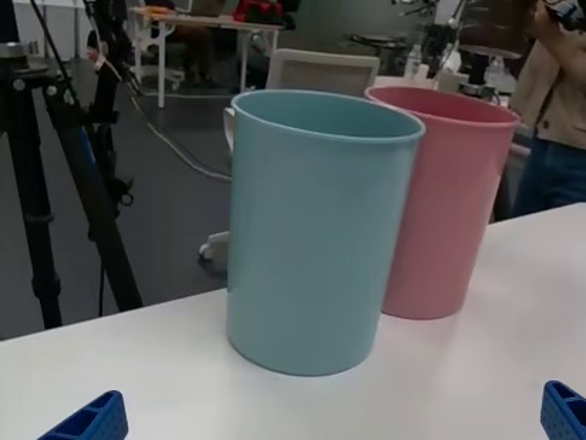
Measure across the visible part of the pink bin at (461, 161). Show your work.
True size ≈ 23.5 cm
Edge pixels: (443, 94), (443, 316)
Size in pixels = 316 − 94 = 222 px
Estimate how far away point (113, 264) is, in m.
0.74
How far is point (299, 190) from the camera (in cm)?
38.4
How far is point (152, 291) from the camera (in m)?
2.11
